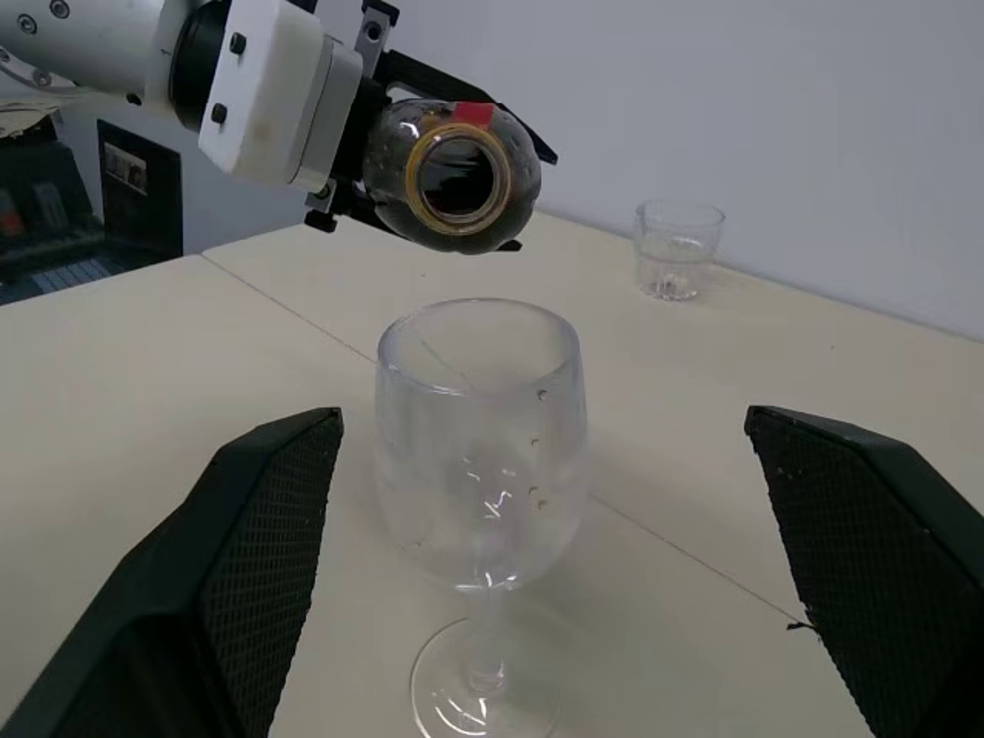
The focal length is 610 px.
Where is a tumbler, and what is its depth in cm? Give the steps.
Location: (680, 249)
Edges: (633, 244), (713, 256)
Span in pixels = √((713 − 633)² + (256 − 244)²) = 81 px
Real span ≈ 7.5 cm
Distance from the camera = focal length × real span / span in pixels = 610 × 7.5 / 81 = 56.5 cm
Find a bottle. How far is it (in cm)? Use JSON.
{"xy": [457, 182], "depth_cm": 18.7}
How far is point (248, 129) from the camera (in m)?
0.17
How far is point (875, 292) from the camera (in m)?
0.57
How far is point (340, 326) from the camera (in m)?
0.53
